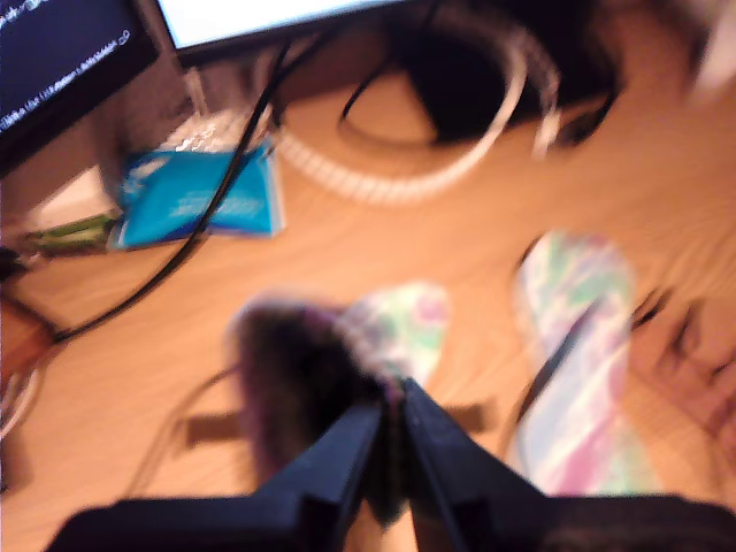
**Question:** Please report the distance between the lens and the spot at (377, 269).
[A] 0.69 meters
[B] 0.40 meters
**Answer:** [B]

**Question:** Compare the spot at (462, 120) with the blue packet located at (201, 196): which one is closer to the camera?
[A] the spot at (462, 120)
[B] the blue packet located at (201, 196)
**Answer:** [B]

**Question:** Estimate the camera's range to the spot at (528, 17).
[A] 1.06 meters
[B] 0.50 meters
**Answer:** [B]

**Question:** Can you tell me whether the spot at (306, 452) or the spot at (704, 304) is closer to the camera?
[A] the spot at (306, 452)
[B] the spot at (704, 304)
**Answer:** [A]

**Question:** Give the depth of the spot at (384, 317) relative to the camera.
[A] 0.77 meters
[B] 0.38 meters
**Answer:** [B]

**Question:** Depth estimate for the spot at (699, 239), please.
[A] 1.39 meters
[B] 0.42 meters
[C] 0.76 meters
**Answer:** [B]

